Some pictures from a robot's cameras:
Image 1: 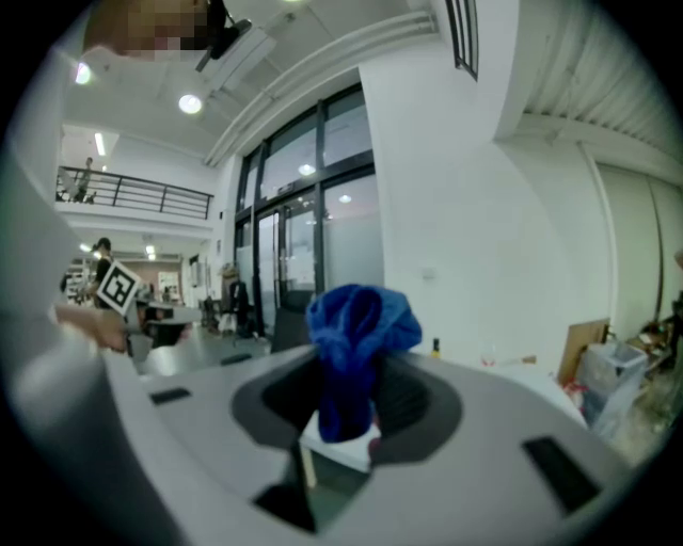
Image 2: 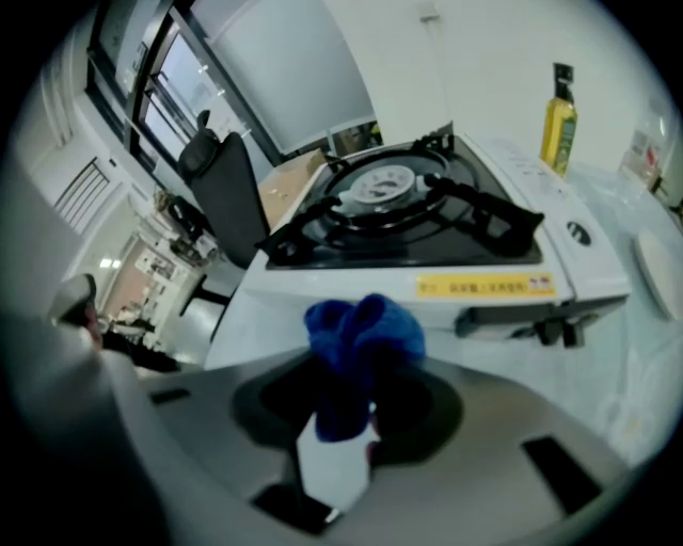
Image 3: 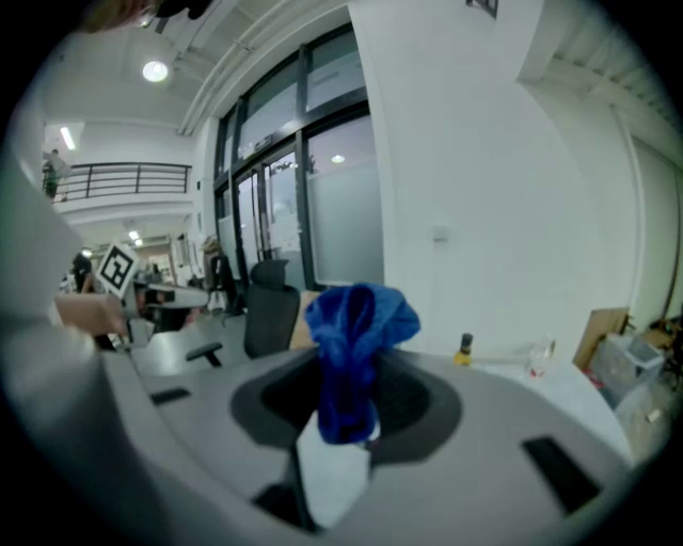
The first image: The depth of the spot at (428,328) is 4ft.
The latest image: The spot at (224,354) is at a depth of 5ft.
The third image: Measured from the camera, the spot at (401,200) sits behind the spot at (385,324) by 3ft.
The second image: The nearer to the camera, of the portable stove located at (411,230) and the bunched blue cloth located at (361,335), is the bunched blue cloth.
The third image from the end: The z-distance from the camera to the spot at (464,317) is 4ft.
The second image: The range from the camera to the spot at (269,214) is 4ft.
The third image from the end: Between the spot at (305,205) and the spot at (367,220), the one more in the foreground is the spot at (367,220).
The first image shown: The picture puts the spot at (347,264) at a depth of 7ft.
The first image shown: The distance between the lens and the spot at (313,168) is 8ft.
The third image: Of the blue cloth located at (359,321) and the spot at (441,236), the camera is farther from the spot at (441,236).
